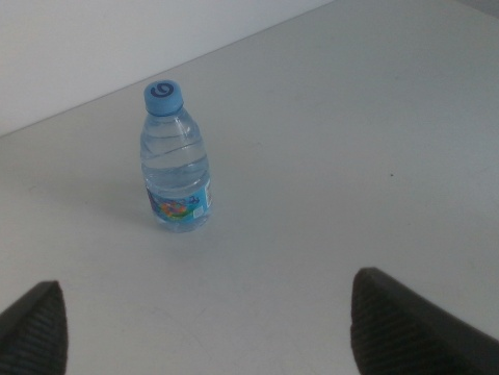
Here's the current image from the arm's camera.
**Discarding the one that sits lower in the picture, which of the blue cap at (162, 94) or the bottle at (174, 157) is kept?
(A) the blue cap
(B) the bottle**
A

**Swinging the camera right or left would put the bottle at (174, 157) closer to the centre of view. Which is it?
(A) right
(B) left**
B

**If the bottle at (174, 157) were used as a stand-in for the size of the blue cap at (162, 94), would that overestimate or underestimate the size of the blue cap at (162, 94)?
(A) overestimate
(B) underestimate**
A

